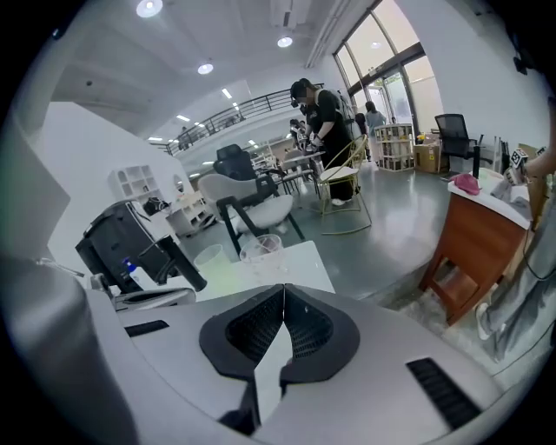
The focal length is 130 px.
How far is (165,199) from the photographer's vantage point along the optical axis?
2.399 metres

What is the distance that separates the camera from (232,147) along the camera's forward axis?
60.73 inches

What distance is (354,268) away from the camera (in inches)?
28.95

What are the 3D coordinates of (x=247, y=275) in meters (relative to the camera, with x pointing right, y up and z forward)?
(-0.096, -0.135, 0.316)

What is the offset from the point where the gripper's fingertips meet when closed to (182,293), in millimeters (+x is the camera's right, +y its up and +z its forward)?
(-116, -31, 15)

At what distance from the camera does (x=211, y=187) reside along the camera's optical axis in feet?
2.554

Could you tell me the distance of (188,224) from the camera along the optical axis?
2.579m

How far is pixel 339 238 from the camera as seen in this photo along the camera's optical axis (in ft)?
3.342

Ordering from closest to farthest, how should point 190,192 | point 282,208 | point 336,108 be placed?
point 282,208
point 336,108
point 190,192

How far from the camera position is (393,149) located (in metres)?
1.776

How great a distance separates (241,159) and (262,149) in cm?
410.0

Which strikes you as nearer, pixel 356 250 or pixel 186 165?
pixel 356 250

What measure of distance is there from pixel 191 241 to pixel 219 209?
79.05 inches

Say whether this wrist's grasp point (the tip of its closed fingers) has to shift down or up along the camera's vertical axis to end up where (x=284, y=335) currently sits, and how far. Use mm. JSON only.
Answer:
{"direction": "down", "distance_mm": 127}

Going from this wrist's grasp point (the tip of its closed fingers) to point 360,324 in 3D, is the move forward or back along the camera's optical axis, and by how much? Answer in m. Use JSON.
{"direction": "back", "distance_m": 0.055}

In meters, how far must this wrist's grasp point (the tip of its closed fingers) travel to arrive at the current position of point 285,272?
0.191

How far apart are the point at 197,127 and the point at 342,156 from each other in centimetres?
616.5

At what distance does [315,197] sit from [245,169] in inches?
42.80

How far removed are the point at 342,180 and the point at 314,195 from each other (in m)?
1.065

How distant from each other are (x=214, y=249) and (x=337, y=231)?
40.25 inches

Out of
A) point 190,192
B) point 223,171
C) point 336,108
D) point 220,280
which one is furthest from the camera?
point 190,192

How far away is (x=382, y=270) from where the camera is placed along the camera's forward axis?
0.643 meters

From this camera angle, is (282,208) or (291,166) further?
(291,166)

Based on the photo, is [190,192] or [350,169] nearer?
[350,169]

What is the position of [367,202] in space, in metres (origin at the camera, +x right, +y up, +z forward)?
(0.950, 0.227, 1.365)

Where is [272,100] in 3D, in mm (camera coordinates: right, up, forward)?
(-501, 4955, 4169)

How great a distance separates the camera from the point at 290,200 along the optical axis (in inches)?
32.84
